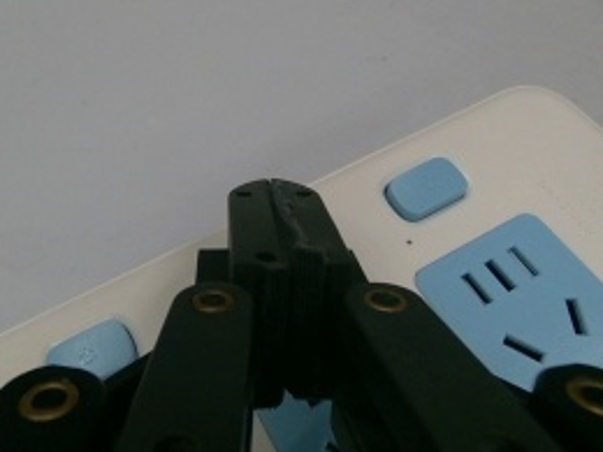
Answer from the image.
(1) What distance is the strip from the camera at (centimeters)?
Solution: Roughly 12.3 cm from the viewpoint.
(2) Give me the range from the camera to the blue button. In centimeters, please.
Solution: About 11.7 cm.
(3) What gripper opening do I need for the blue button (centimeters)?
Solution: 1.2 cm wide.
(4) depth from camera for the blue socket
In centimeters, please.
Solution: 10.3 cm, roughly.
